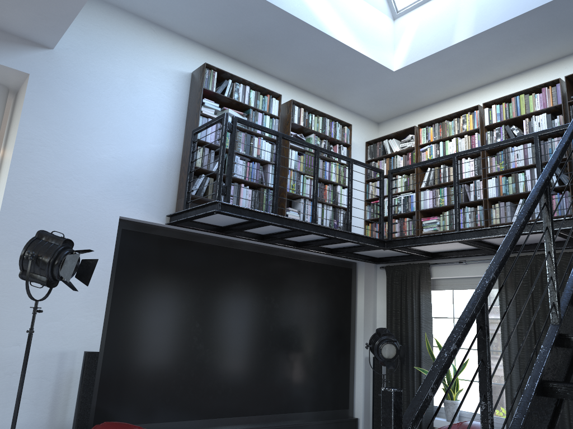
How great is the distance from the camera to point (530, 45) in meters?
5.23

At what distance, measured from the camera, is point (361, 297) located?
260 inches

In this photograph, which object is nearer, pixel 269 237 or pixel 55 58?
pixel 55 58

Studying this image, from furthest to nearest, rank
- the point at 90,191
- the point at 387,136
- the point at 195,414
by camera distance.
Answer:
1. the point at 387,136
2. the point at 195,414
3. the point at 90,191

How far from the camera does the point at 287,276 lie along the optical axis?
19.5 feet

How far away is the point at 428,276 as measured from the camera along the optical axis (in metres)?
6.05

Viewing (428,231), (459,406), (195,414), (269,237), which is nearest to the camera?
(459,406)

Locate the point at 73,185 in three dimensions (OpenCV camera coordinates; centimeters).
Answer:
(-190, -8, 443)

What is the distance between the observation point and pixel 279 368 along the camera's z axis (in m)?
5.65

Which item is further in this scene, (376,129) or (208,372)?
(376,129)

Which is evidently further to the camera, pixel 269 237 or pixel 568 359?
pixel 269 237

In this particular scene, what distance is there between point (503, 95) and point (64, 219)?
4972mm

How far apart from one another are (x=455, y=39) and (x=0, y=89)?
455 cm

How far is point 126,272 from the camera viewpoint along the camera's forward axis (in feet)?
15.5

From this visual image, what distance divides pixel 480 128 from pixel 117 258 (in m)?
4.20

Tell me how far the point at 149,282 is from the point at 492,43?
431 cm

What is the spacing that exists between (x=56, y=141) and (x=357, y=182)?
391cm

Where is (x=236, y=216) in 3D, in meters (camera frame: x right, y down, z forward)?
(-0.44, 0.19, 4.38)

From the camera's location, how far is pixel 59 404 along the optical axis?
406cm

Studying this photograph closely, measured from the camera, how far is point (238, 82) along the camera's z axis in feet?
18.3

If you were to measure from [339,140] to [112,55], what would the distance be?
9.47 feet

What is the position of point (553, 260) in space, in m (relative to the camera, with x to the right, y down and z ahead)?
(1.09, 0.27, 2.02)

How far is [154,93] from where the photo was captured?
5.10m
